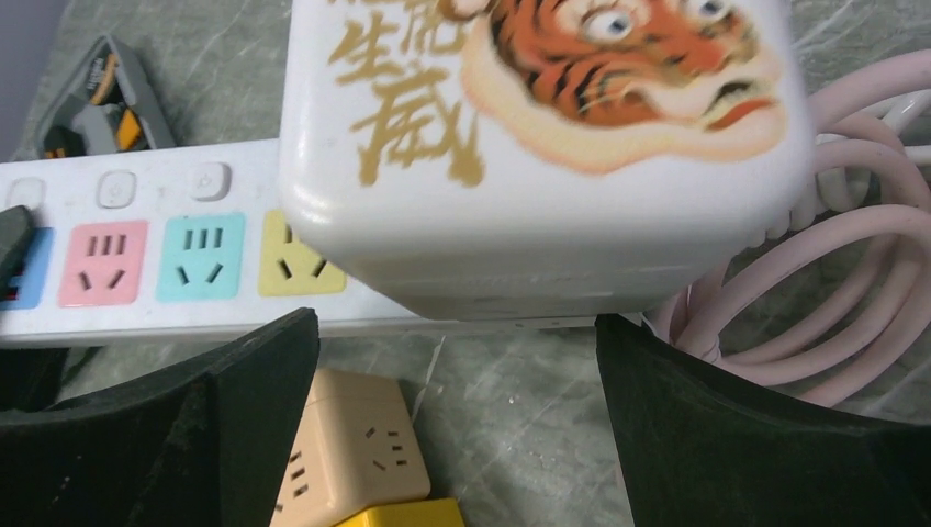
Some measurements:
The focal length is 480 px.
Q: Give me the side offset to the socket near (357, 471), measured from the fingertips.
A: Left: 1.5 in
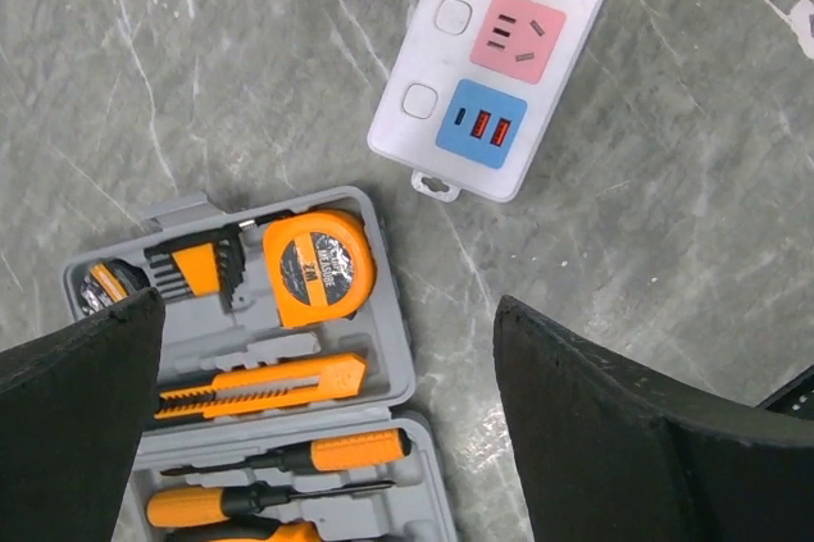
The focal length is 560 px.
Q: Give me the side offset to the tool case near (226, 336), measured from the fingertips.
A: Left: 2.7 in
